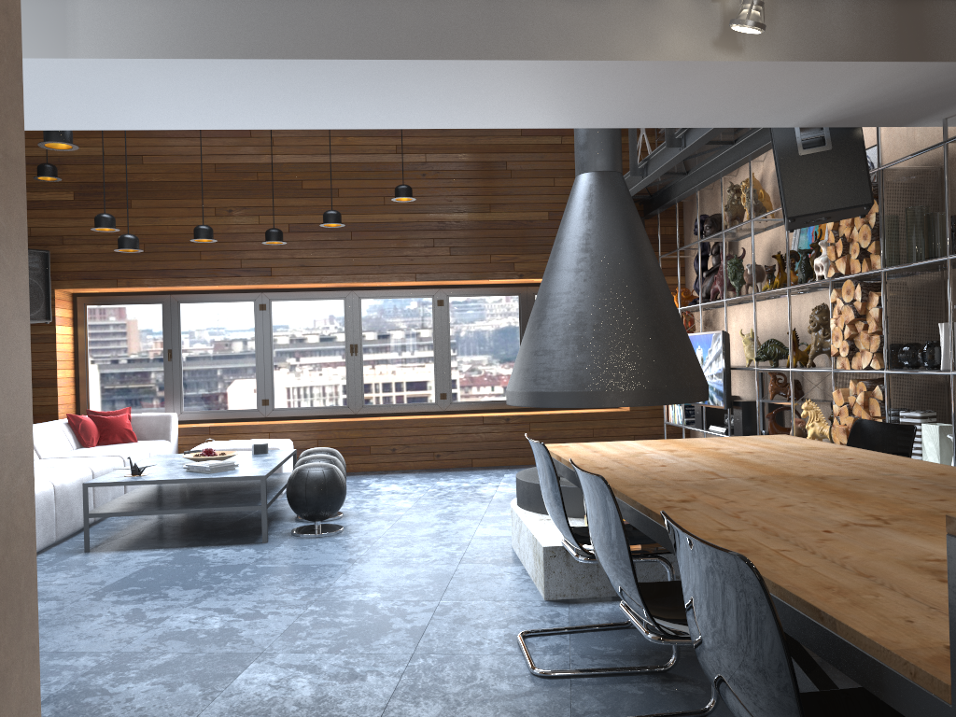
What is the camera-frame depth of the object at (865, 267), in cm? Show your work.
Edges: (850, 273), (883, 267)
Real size across the view: about 20.1 cm
Size in pixels = sqrt((883 - 850)^2 + (273 - 267)^2) = 34 px
Focal length: about 830 px
Depth = focal length * real size / size in pixels = 830 * 20.1 / 34 = 490.7 cm
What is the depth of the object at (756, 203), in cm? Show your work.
Edges: (748, 180), (748, 220)
Real size across the view: about 31.1 cm
Size in pixels = 220 - 180 = 40 px
Depth = focal length * real size / size in pixels = 830 * 31.1 / 40 = 645.3 cm
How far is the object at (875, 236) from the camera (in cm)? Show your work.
Edges: (858, 236), (901, 236)
Real size across the view: about 24.9 cm
Size in pixels = 901 - 858 = 43 px
Depth = focal length * real size / size in pixels = 830 * 24.9 / 43 = 480.6 cm
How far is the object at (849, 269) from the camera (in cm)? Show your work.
Edges: (827, 271), (871, 264)
Real size across the view: about 28.3 cm
Size in pixels = sqrt((871 - 827)^2 + (271 - 264)^2) = 45 px
Depth = focal length * real size / size in pixels = 830 * 28.3 / 45 = 522.0 cm
